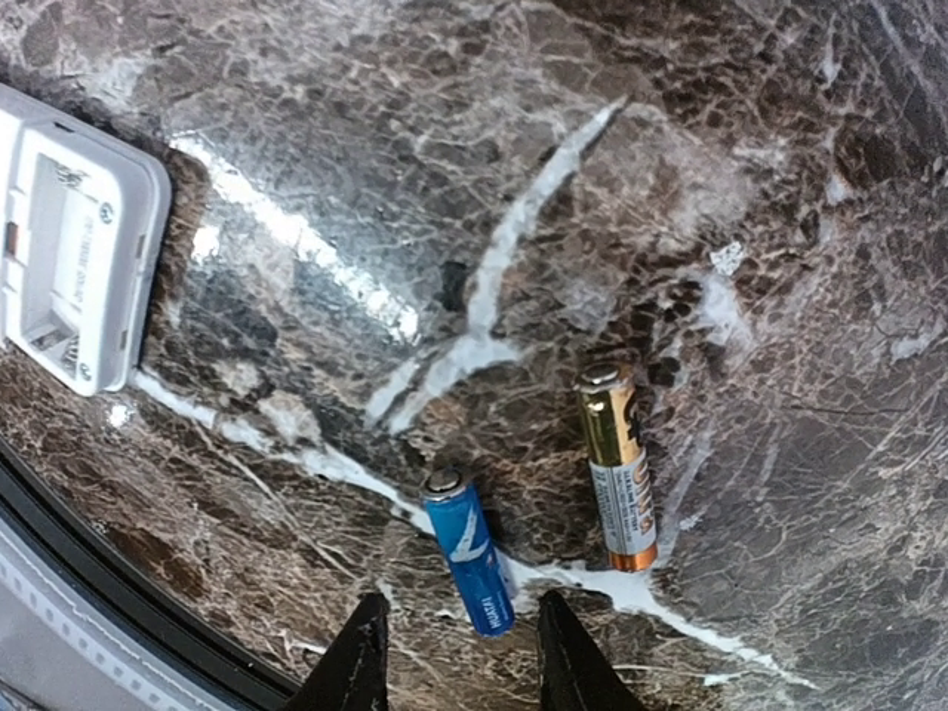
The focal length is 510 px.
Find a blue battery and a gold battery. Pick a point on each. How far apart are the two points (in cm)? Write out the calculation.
Blue battery: at (471, 551), depth ~ 9.5 cm
Gold battery: at (618, 467), depth ~ 8.1 cm
Offset across the image ~ 3.1 cm
Depth offset = 9.5 - 8.1 = 1.4 cm
Total distance = sqrt(offset across the image**2 + depth offset**2) = sqrt(3.1**2 + 1.4**2) = 3.4 cm
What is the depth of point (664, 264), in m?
0.078
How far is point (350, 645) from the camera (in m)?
0.072
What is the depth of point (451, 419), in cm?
9.4
